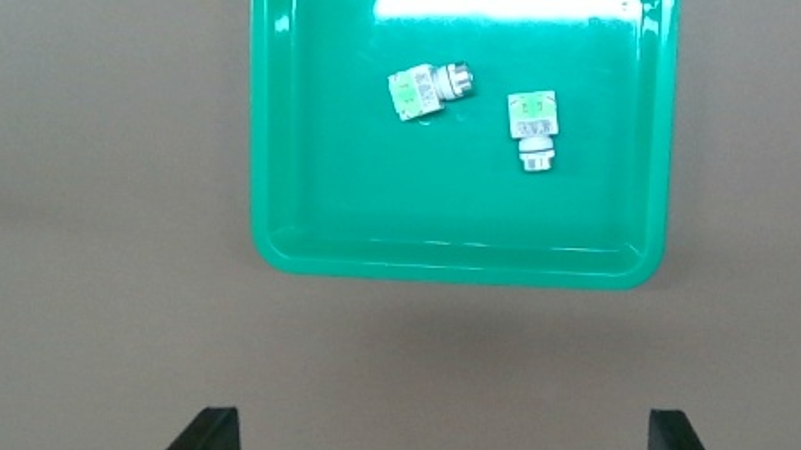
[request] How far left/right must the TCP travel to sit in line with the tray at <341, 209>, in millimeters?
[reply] 116 millimeters left.
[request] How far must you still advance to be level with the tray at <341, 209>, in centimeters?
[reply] About 42.1 centimeters.
